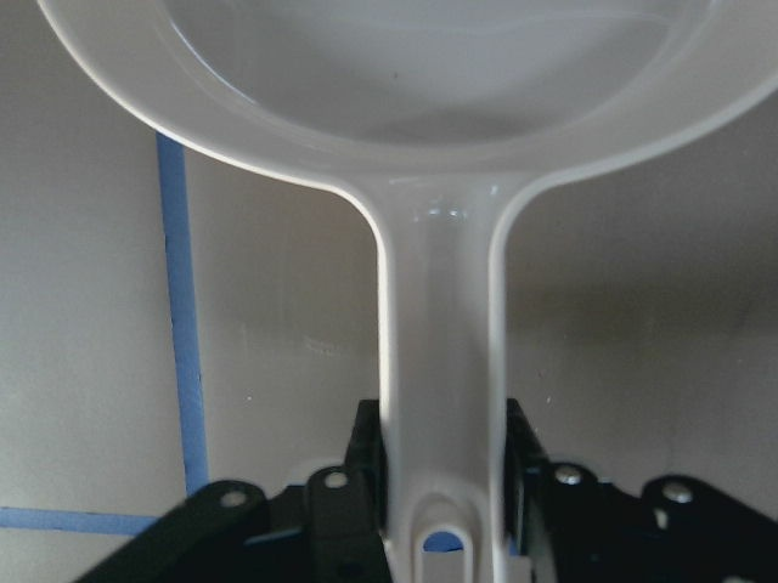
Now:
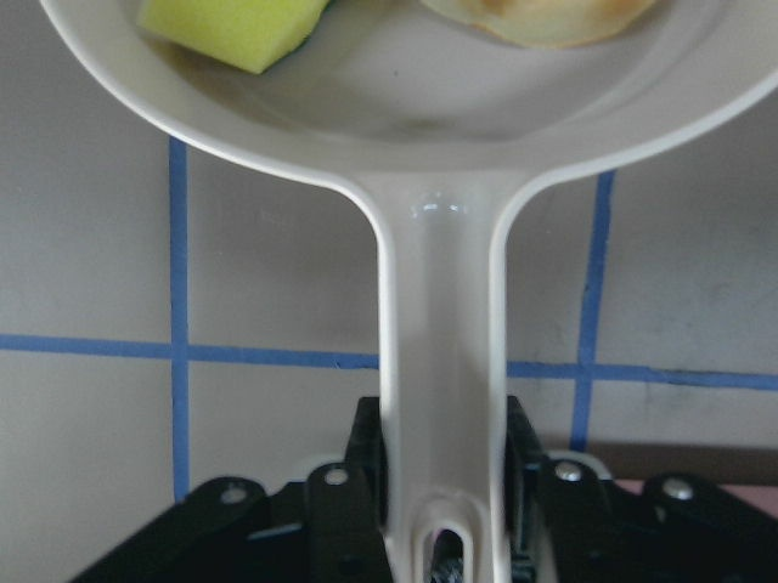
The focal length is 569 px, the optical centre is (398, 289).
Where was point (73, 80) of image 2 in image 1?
[22, 160]
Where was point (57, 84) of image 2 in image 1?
[1, 167]
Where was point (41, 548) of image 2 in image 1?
out of view
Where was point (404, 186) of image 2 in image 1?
moved
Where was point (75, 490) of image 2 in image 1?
out of view
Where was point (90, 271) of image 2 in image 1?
[71, 425]
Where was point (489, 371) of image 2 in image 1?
moved
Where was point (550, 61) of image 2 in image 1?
out of view
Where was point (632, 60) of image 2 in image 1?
out of view
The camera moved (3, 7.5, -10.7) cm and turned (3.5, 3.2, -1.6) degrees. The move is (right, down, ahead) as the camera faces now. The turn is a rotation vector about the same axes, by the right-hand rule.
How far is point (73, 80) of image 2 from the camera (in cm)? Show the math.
Match in image 1: (22, 160)
Lens distortion: small
Corrected for the turn = (22, 160) rotated by (-3.5, -3.2, 1.6) degrees = (-17, 181)
Parallax in y = 181 - 80 = 101 px
Pixels from centre = 181 - 289 = -108 px
Depth = (focal length · move down - pixels from centre · move ahead) / parallax = (569 · 7.5 - (-108) · (-10.7)) / 101 = (4267.5 - 1155.6) / 101 = 3111.9 / 101 = 30.8 cm
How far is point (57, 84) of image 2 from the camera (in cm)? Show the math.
Match in image 1: (1, 167)
Lens distortion: small
Corrected for the turn = (1, 167) rotated by (-3.5, -3.2, 1.6) degrees = (-40, 187)
Parallax in y = 187 - 84 = 103 px
Pixels from centre = 187 - 289 = -102 px
Depth = (focal length · move down - pixels from centre · move ahead) / parallax = (569 · 7.5 - (-102) · (-10.7)) / 103 = (4267.5 - 1091.4) / 103 = 3176.1 / 103 = 30.8 cm
